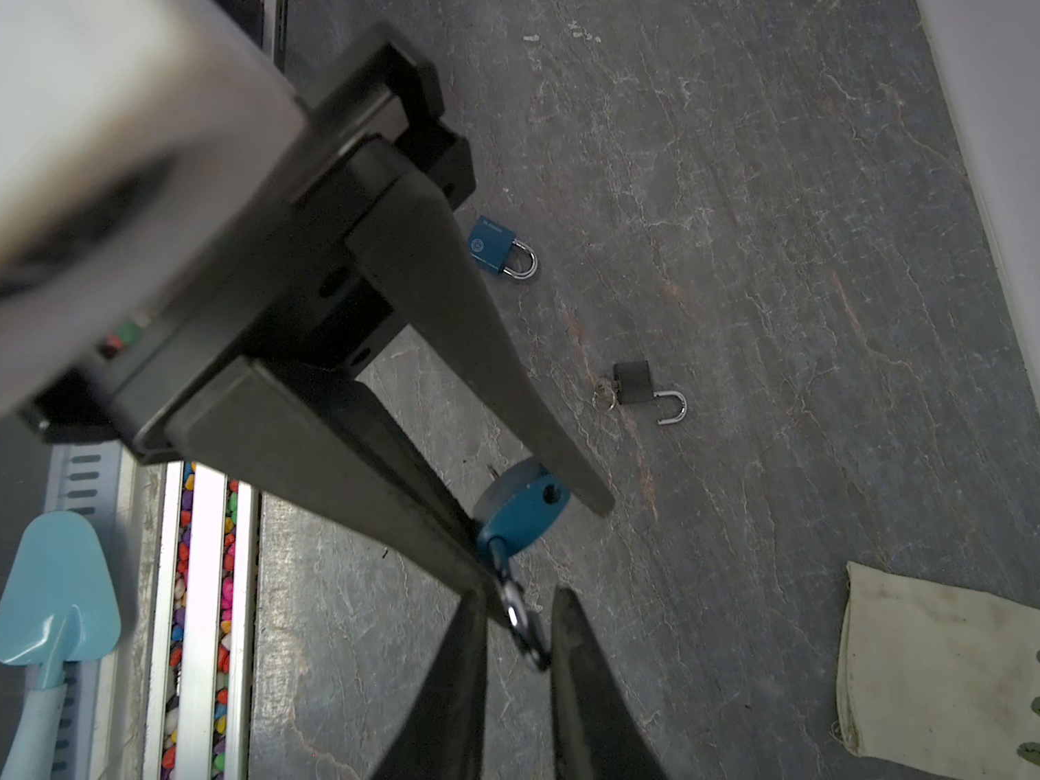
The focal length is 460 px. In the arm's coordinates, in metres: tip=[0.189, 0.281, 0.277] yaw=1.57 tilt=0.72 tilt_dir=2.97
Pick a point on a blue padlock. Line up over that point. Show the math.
Blue padlock: pixel (522, 520)
Going straight down, the gripper lands at: (456, 511)
Gap right in the picture ~ 0.005 m
Gap up in the picture ~ 0.017 m
Picture right, in the arm's axes = (cos(yaw), sin(yaw)) = (cos(1.57), sin(1.57)) = (0.001, 1.000)
Picture up, in the arm's axes = (-sin(yaw), cos(yaw)) = (-1.000, 0.001)
Move = gap right * picture right + gap up * picture up = 0.005 * (0.001, 1.000) + 0.017 * (-1.000, 0.001) = (-0.017, 0.005) m
Target = tip + move = (0.189, 0.281) + (-0.017, 0.005) = (0.172, 0.286) m
Length of the move = sqrt((-0.017)**2 + 0.005**2) = 0.018 m
Already lined up (within 0.02 m)? 0.018 < 0.02, so yes
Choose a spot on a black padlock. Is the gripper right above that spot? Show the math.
Black padlock: pixel (633, 382)
Going straight down, the gripper lands at: (456, 511)
Gap right in the picture ~ 0.142 m
Gap up in the picture ~ 0.094 m
Picture right, in the arm's axes = (cos(yaw), sin(yaw)) = (cos(1.57), sin(1.57)) = (0.001, 1.000)
Picture up, in the arm's axes = (-sin(yaw), cos(yaw)) = (-1.000, 0.001)
Move = gap right * picture right + gap up * picture up = 0.142 * (0.001, 1.000) + 0.094 * (-1.000, 0.001) = (-0.094, 0.142) m
Target = tip + move = (0.189, 0.281) + (-0.094, 0.142) = (0.095, 0.423) m
Length of the move = sqrt((-0.094)**2 + 0.142**2) = 0.170 m
Lined up (within 0.02 m)? 0.170 >= 0.02, so no
